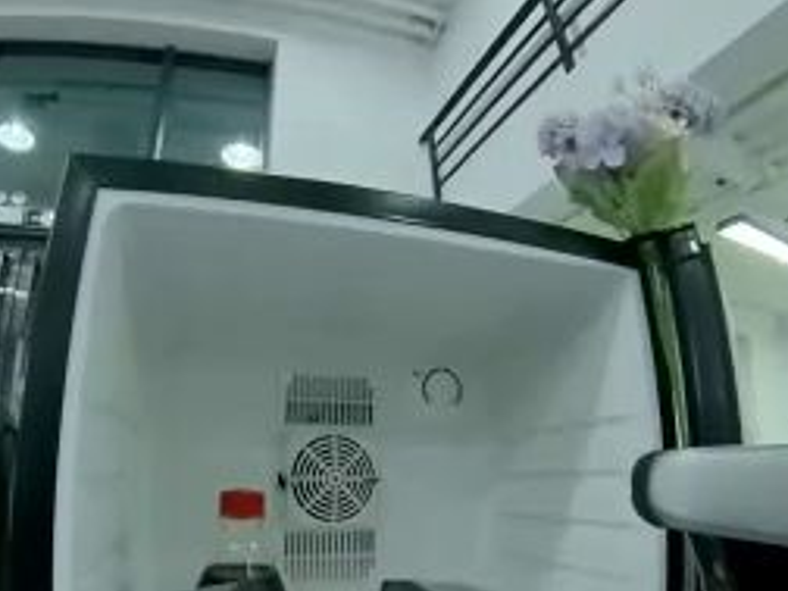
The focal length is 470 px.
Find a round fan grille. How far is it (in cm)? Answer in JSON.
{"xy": [333, 479], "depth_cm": 43.4}
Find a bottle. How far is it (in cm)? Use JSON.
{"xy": [245, 508], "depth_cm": 29.1}
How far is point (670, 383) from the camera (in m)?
0.308
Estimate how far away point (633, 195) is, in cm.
30.9
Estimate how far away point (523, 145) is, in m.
2.554
